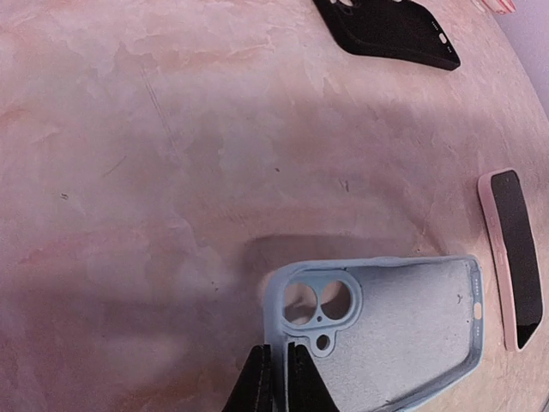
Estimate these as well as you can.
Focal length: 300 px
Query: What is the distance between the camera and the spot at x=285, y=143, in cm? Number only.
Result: 13.8
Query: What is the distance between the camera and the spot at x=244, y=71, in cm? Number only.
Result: 14.0
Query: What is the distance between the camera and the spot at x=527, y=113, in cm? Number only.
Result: 31.9
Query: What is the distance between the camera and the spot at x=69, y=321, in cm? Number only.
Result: 8.7
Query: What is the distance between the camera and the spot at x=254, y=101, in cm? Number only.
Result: 13.8
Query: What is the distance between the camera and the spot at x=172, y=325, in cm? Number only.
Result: 10.2
